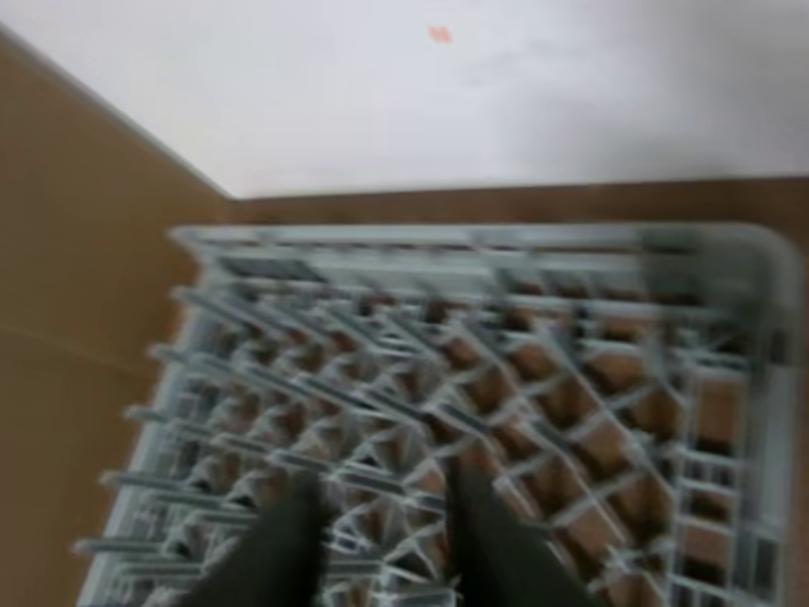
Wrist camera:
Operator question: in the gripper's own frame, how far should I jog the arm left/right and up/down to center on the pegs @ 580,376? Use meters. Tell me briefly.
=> Shift 0.132 m right and 0.125 m down.
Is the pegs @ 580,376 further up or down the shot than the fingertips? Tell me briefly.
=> The pegs @ 580,376 is further up in the shot.
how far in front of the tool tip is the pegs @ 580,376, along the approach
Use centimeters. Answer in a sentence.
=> Only counting the approach direction, the pegs @ 580,376 is forward of the fingertip plane by 22.7 cm.
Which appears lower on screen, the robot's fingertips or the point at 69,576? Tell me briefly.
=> The point at 69,576 is lower in the photo.
